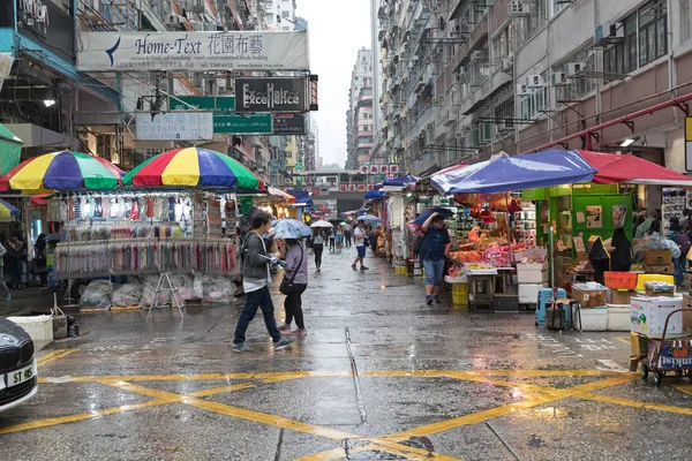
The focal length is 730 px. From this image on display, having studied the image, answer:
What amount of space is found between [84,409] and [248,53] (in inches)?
587

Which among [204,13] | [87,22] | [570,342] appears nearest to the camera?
[570,342]

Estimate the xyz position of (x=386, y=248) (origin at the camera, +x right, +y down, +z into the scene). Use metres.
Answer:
(1.84, 0.80, 32.94)

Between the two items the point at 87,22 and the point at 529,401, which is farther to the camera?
the point at 87,22

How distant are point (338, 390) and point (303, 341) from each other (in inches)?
122

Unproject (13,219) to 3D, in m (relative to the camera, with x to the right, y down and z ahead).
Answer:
(-10.07, -0.33, 22.17)

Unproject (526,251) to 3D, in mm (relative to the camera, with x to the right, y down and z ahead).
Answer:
(3427, 405, 13914)

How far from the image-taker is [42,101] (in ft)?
67.4

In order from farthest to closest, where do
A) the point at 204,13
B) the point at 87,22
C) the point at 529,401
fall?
1. the point at 204,13
2. the point at 87,22
3. the point at 529,401

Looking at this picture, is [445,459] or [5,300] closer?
[445,459]

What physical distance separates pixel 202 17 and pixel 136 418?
3558 centimetres

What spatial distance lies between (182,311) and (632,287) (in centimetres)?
815

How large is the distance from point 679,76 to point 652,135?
157 centimetres

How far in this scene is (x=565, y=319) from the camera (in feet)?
36.2

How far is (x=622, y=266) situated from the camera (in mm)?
13359

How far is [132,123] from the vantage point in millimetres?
24406

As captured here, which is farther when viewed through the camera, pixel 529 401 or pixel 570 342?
pixel 570 342

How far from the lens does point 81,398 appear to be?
288 inches

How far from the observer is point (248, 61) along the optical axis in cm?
2022

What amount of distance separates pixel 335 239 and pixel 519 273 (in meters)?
40.4

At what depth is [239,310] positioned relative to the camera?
47.2 feet

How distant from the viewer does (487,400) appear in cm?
693

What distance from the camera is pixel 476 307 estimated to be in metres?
13.8
